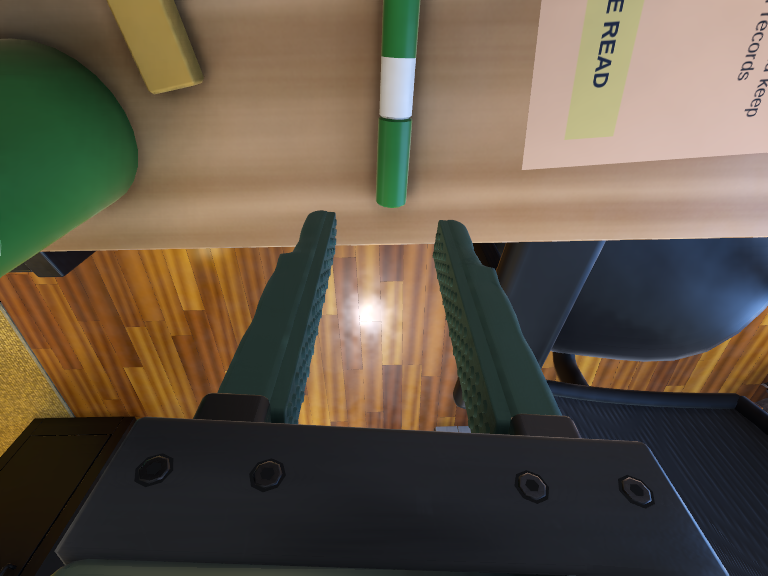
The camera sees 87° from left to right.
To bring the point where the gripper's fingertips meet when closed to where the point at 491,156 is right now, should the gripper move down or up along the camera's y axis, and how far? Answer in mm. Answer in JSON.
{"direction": "up", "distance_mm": 49}

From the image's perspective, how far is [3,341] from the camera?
1246 mm

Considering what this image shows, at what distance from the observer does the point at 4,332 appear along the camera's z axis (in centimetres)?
122.6

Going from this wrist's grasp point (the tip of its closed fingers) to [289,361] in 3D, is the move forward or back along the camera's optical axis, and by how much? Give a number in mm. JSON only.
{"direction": "back", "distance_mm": 78}

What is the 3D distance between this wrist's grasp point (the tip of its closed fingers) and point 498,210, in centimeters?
9.9

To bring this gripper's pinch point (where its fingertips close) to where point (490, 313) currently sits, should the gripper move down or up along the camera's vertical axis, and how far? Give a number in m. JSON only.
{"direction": "down", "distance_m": 0.029}

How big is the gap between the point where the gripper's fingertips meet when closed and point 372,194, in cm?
7.2

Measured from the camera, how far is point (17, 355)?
1277 millimetres

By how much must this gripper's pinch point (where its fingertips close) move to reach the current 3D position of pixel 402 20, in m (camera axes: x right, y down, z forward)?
(0.007, -0.092, 0.006)

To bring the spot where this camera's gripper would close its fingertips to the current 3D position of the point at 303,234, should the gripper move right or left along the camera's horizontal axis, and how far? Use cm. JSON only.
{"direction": "left", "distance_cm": 2.9}

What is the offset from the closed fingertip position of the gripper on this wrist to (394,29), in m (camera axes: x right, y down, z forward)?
(0.004, -0.090, 0.008)

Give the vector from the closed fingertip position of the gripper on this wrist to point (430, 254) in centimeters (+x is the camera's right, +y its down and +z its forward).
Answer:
(12.6, -6.9, 93.4)

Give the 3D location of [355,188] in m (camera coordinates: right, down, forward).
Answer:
(-0.016, -0.056, 0.229)

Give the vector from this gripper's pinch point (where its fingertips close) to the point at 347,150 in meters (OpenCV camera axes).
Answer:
(-0.020, -0.052, 0.051)

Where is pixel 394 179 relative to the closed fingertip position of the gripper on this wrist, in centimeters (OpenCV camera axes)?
(0.5, -3.4, 4.3)

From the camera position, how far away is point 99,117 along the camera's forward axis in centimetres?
18.8

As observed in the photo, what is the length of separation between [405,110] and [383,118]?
11 mm

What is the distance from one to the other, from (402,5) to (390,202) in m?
0.09

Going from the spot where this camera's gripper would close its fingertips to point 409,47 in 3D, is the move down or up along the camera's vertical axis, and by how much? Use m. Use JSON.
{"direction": "up", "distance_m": 0.085}
